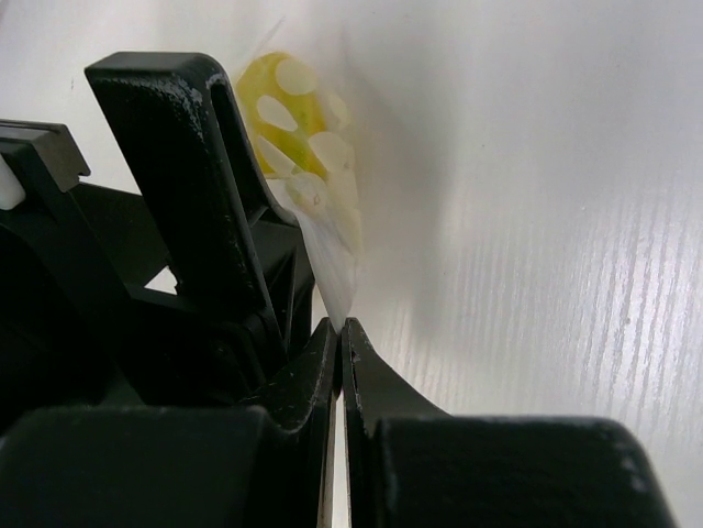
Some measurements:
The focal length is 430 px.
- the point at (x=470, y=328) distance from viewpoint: 20 cm
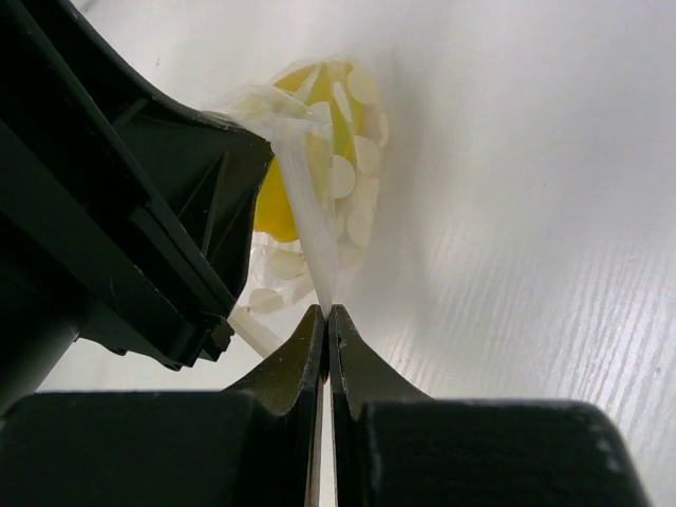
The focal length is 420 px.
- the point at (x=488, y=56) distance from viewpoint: 21 cm
